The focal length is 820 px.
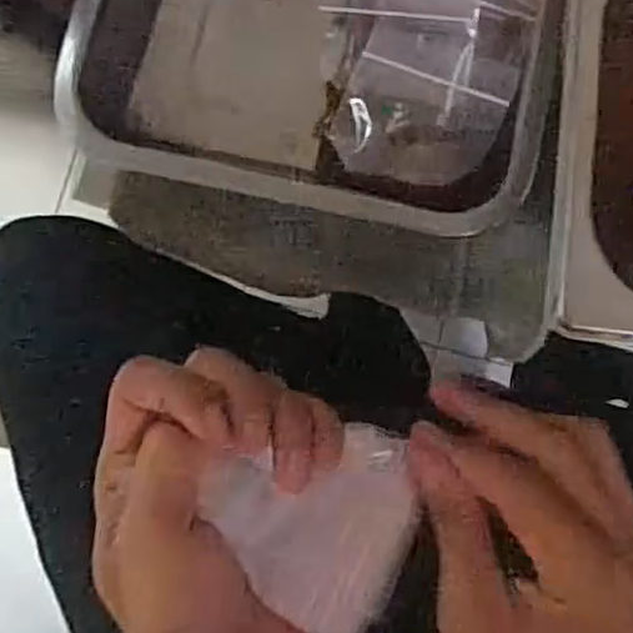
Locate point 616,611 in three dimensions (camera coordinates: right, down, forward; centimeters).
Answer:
(10.7, 10.2, 29.6)

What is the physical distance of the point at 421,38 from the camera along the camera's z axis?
0.345 meters

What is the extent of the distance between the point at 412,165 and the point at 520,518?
0.149m

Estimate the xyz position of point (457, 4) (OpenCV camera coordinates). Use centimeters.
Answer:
(6.3, -13.9, 34.4)

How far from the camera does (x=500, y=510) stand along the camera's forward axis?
0.292 metres

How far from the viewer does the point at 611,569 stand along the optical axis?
0.297 meters

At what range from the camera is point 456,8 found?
1.128ft

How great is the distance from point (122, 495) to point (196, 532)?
28 mm

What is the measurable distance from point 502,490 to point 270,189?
0.566 feet

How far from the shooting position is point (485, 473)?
299 millimetres

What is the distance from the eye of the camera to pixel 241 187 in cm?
38.2

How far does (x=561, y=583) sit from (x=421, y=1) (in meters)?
0.240

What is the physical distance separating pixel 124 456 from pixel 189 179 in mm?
139

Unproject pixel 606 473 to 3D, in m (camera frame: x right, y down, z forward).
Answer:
(0.108, 0.057, 0.303)

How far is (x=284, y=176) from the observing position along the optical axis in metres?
0.384

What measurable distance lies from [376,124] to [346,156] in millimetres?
21

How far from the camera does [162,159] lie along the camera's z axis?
38.0cm

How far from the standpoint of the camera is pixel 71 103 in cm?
35.7
